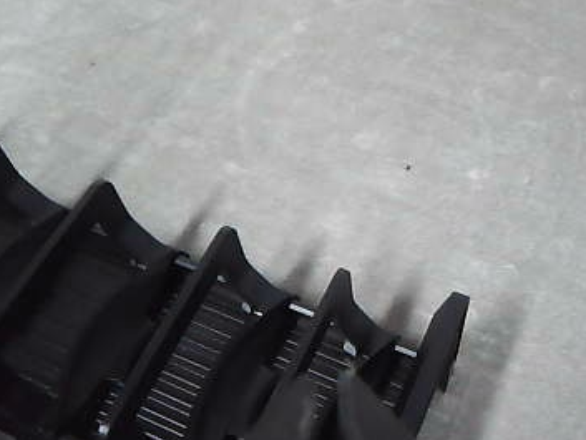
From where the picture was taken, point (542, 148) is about 43.7 centimeters away.
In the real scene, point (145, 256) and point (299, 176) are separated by 10.8 centimeters, point to point.
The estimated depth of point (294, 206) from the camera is 42.9 centimeters.
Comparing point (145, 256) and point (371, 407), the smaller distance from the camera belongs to point (371, 407).
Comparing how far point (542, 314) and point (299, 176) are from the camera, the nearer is point (542, 314).
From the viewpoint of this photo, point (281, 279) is 40.4 centimeters away.
